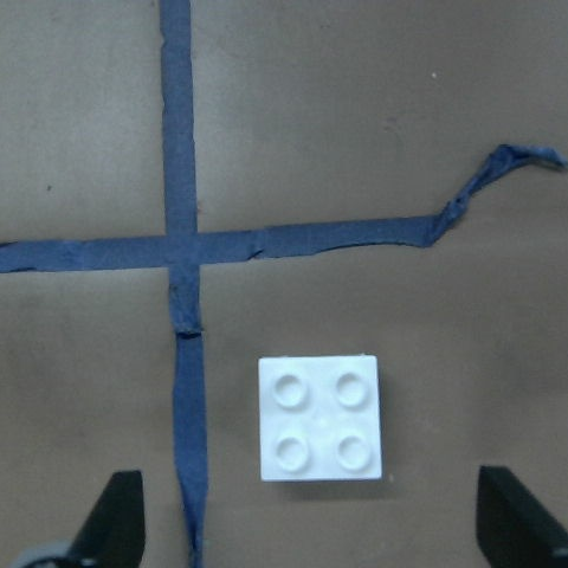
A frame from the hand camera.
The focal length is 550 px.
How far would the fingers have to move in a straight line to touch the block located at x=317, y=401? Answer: approximately 30 mm
